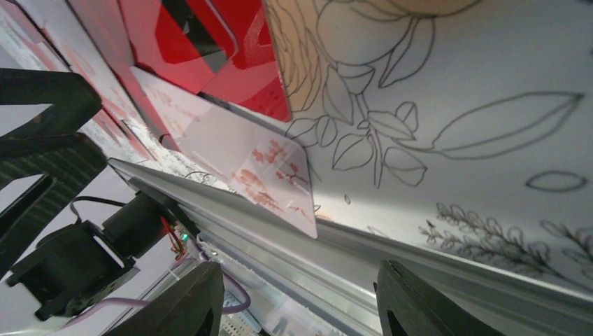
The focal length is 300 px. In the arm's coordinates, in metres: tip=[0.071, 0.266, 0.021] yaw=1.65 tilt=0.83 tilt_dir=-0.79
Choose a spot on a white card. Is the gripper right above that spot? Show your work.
White card: at (245, 168)
Going straight down, the gripper lands at: (342, 231)
Gap right in the image ≈ -0.044 m
Gap up in the image ≈ 0.003 m
Image right, in the arm's axes = (cos(yaw), sin(yaw)) = (cos(1.65), sin(1.65)) = (-0.079, 0.997)
Image up, in the arm's axes = (-sin(yaw), cos(yaw)) = (-0.997, -0.079)
Move = gap right × image right + gap up × image up = -0.044 × (-0.079, 0.997) + 0.003 × (-0.997, -0.079) = (0.000, -0.044) m
Target = tip + move = (0.071, 0.266) + (0.000, -0.044) = (0.071, 0.222) m
Length of the move = √(0.000² + (-0.044)²) = 0.044 m
Lined up (within 0.02 m)? 0.044 ≥ 0.02, so no
